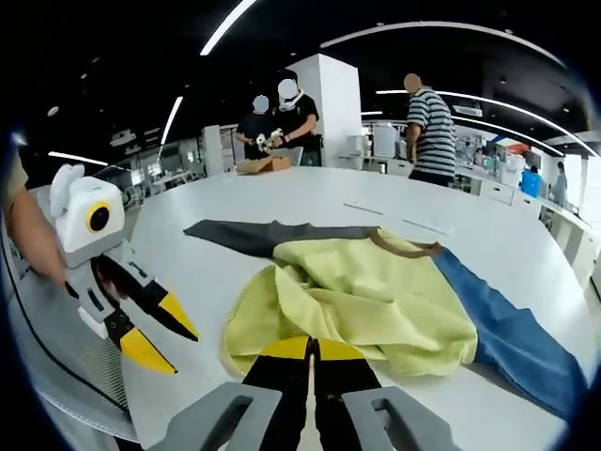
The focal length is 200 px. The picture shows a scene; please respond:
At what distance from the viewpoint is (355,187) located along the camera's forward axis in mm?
724

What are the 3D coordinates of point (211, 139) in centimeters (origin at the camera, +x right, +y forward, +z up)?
(-282.9, 482.3, 302.1)

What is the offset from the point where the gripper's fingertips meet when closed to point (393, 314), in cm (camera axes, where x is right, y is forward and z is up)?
(5.4, 0.7, 0.0)

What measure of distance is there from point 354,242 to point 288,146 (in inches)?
59.52

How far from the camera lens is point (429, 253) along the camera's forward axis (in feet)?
0.92

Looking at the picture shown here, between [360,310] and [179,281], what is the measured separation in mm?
277

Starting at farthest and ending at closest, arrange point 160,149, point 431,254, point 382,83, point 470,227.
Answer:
point 160,149 → point 382,83 → point 470,227 → point 431,254

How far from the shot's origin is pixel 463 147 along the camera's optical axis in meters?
3.87

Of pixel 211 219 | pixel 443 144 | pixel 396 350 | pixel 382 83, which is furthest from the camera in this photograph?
pixel 382 83

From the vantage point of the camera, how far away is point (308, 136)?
1.56 meters

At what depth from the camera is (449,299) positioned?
192mm

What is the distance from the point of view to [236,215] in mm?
524

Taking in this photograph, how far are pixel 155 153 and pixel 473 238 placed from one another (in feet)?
21.45

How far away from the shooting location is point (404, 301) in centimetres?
16.7

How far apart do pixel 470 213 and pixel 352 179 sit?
0.53 meters

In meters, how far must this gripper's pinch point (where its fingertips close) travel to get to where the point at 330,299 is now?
0.04

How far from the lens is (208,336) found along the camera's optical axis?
18.0 centimetres

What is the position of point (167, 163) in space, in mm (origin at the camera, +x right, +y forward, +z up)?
(-4061, 4397, 2290)

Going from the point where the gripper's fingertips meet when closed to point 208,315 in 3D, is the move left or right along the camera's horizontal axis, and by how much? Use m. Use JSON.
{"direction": "left", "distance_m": 0.131}

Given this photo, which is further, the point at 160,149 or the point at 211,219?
the point at 160,149

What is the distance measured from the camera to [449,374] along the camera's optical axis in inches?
4.51

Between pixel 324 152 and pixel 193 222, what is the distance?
2.70 metres

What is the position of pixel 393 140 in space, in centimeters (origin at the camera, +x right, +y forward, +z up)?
(107.5, 208.9, 126.6)

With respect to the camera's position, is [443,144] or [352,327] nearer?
[352,327]

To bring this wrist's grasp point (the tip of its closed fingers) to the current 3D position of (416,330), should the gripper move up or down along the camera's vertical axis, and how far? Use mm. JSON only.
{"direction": "down", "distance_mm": 21}

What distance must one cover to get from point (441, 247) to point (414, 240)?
0.211 feet

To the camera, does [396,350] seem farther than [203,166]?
No
